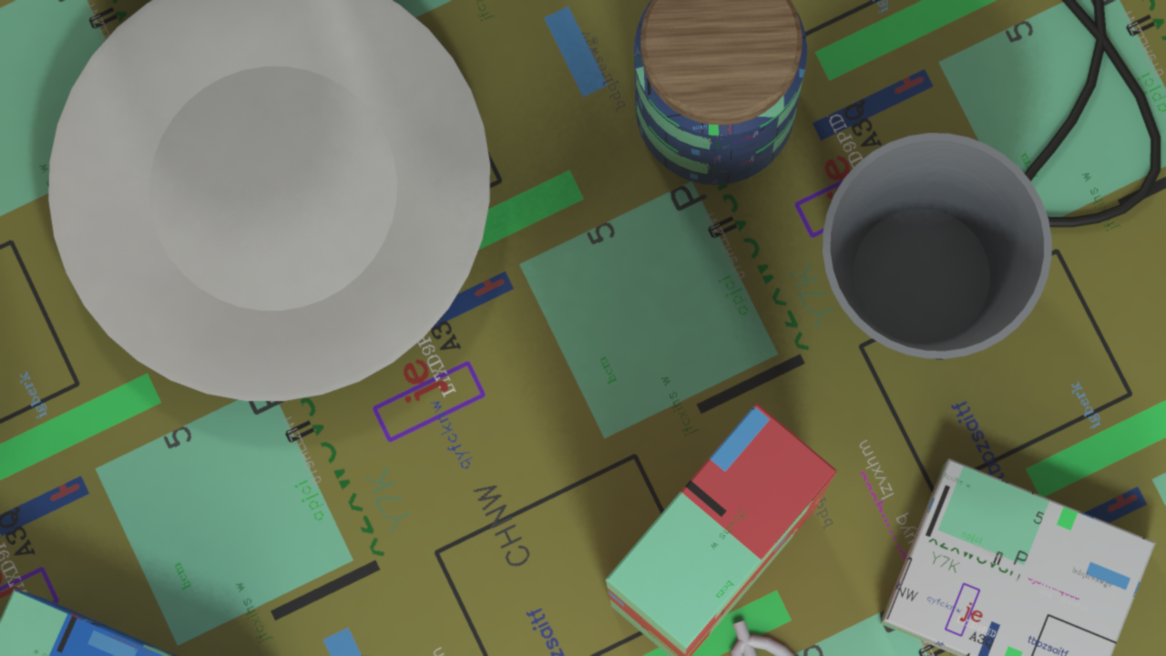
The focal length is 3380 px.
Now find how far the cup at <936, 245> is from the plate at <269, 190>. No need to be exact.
0.3 m
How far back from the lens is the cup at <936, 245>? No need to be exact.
1.4 m
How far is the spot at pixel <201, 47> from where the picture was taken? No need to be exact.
1.4 m
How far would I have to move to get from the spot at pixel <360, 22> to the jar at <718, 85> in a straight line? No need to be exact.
0.2 m
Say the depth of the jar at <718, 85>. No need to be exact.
1.3 m
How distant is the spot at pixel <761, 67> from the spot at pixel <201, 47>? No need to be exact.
0.3 m
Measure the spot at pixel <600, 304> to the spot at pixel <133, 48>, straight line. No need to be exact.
0.2 m
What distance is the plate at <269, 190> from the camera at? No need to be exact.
1.4 m
